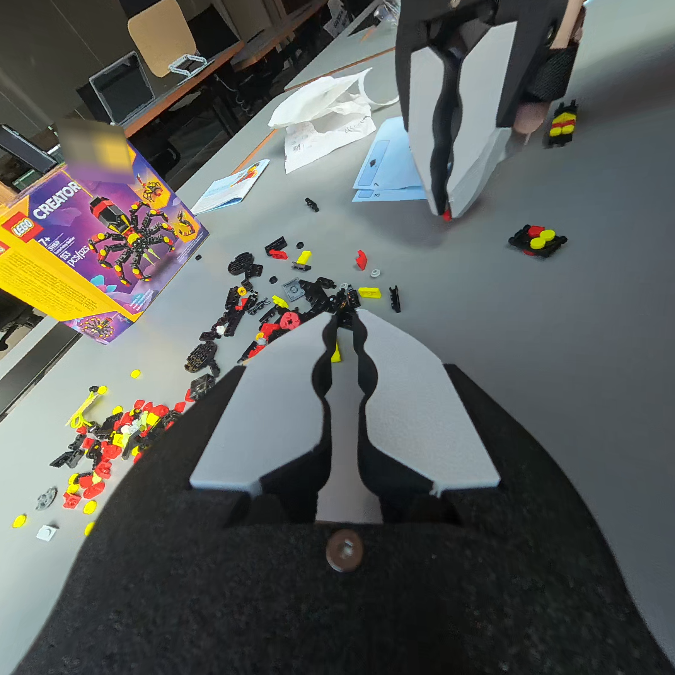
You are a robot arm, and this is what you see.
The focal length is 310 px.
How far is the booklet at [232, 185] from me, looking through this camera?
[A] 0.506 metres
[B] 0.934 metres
[A] 0.506 metres
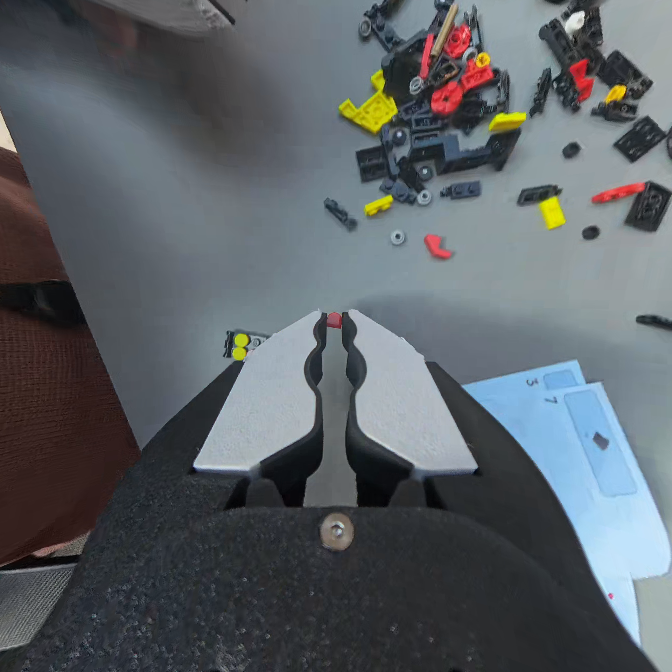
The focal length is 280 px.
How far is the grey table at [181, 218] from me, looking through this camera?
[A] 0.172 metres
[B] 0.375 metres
[A] 0.172 metres
